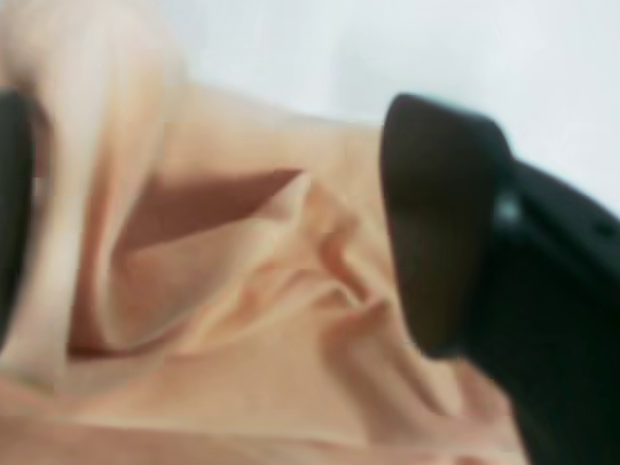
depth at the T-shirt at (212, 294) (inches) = 7
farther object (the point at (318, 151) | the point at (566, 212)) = point at (318, 151)
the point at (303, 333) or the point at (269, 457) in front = point at (303, 333)
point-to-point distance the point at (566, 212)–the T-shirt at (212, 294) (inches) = 4
